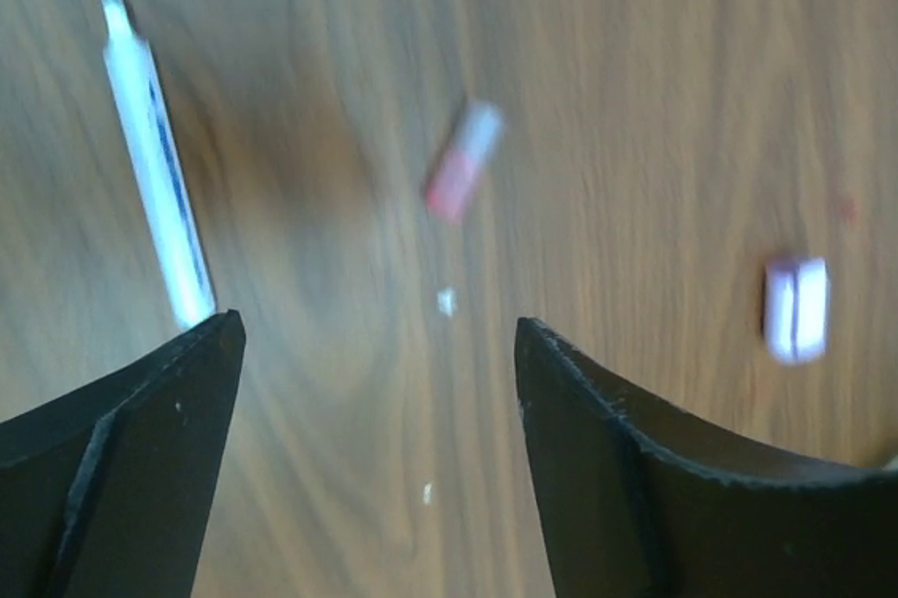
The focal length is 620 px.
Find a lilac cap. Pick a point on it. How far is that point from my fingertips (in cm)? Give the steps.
Where the fingertips would meet: pixel (375, 334), depth: about 14.8 cm
Lilac cap: pixel (798, 310), depth: about 26.5 cm
Ahead = object depth - fingertip depth = 26.5 - 14.8 = 11.7 cm
Right of the fingertips: about 17.6 cm
Down from the fingertips: about 0.9 cm
Straight-line distance = sqrt(ahead^2 + right^2 + down^2) = sqrt(11.7^2 + 17.6^2 + 0.9^2) = 21.2 cm
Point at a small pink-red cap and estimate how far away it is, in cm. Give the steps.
Position in the image: (460, 159)
Edge pixels: (439, 214), (491, 105)
Span in pixels = sqrt((491 - 439)^2 + (214 - 105)^2) = 121 px
Actual span: about 4.2 cm
Distance from the camera = focal length * actual span / span in pixels = 620 * 4.2 / 121 = 21.5 cm
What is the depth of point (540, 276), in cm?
24.1
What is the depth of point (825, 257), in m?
0.283
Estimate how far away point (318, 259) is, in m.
0.214
